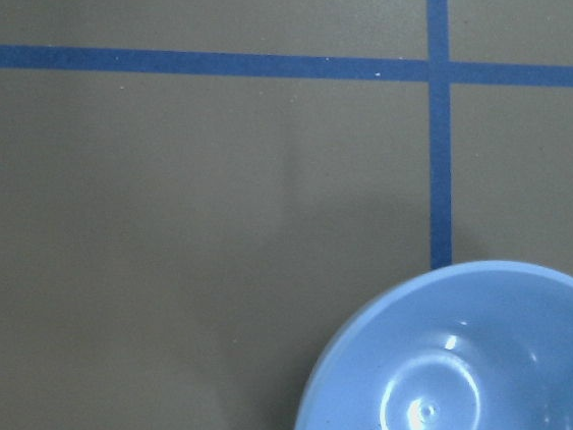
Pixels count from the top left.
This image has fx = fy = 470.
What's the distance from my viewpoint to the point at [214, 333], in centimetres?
20.0 centimetres
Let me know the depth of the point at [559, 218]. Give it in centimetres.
22.0 centimetres
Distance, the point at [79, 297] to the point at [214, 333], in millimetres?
58 millimetres
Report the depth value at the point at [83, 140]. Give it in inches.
7.7 inches
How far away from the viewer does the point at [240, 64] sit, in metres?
0.206 metres
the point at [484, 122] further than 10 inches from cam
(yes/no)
no
